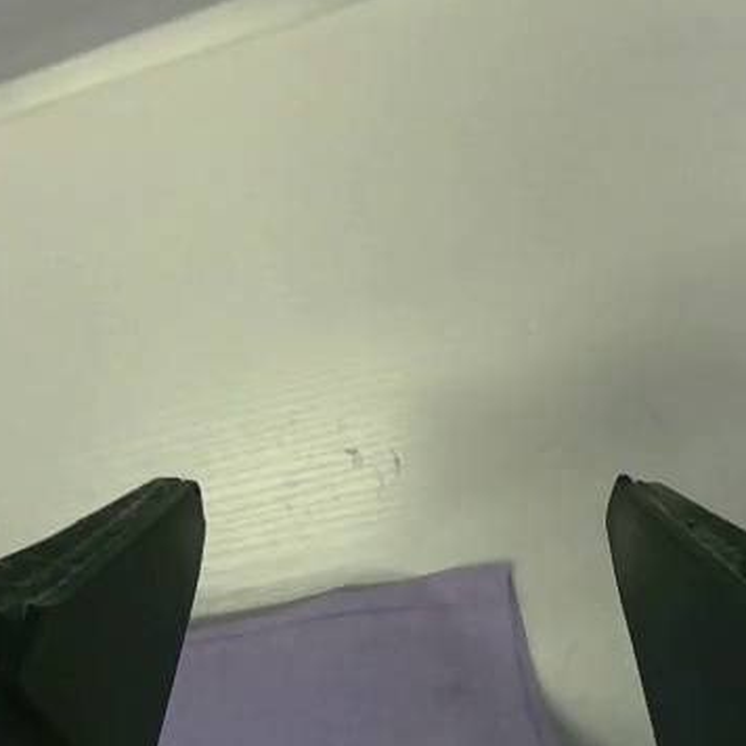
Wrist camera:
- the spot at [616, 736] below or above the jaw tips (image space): below
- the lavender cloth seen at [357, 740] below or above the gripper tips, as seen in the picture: below
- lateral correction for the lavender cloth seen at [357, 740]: left
